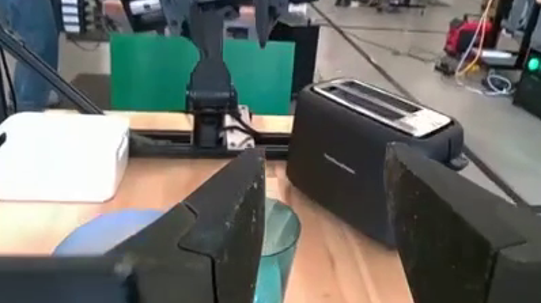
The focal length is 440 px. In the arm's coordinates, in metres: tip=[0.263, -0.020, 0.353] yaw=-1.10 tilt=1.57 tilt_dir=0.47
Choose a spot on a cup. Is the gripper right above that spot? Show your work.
Cup: at (282, 219)
Where the gripper would land: below the image
Gap right in the image ≈ 0.014 m
Gap up in the image ≈ 0.264 m
Image right, in the arm's axes = (cos(yaw), sin(yaw)) = (cos(-1.10), sin(-1.10)) = (0.454, -0.891)
Image up, in the arm's axes = (-sin(yaw), cos(yaw)) = (0.891, 0.454)
Move = gap right · image right + gap up · image up = 0.014 · (0.454, -0.891) + 0.264 · (0.891, 0.454) = (0.242, 0.107) m
New position = tip + move = (0.263, -0.020) + (0.242, 0.107) = (0.505, 0.087) m
Distance to move = √(0.242² + 0.107²) = 0.265 m
Lined up (within 0.02 m)? 0.265 ≥ 0.02, so no
